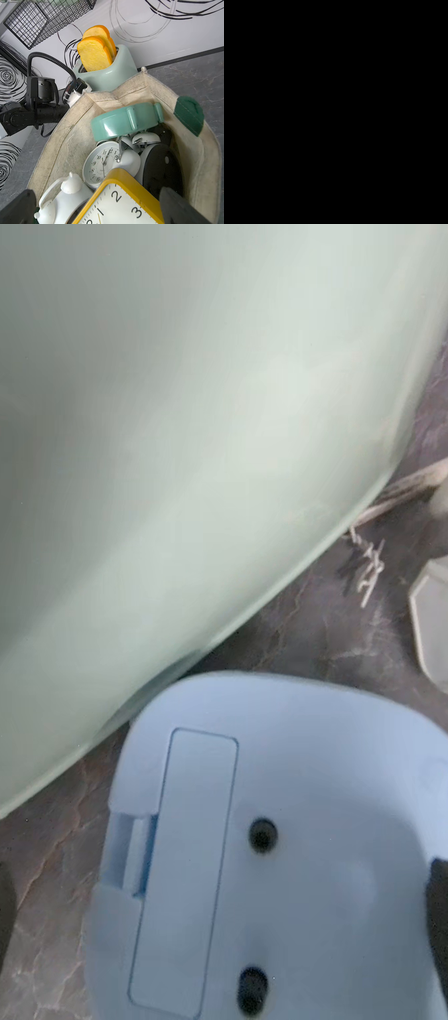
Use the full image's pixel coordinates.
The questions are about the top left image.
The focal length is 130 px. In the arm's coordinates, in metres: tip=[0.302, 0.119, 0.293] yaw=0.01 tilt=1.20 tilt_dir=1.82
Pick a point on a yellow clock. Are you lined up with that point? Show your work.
Yellow clock: at (123, 208)
Where the gripper would land if lowered straight down: (136, 209)
Error right in the image ≈ -0.013 m
Error up in the image ≈ 0.001 m
Image right, in the arm's axes = (cos(yaw), sin(yaw)) = (cos(0.01), sin(0.01)) = (1.000, 0.010)
Image up, in the arm's axes = (-sin(yaw), cos(yaw)) = (-0.010, 1.000)
Move = error right × image right + error up × image up = -0.013 × (1.000, 0.010) + 0.001 × (-0.010, 1.000) = (-0.013, 0.001) m
Target = tip + move = (0.302, 0.119) + (-0.013, 0.001) = (0.289, 0.120) m
Distance to move = √((-0.013)² + 0.001²) = 0.013 m
Lined up (within 0.02 m)? 0.013 < 0.02, so yes
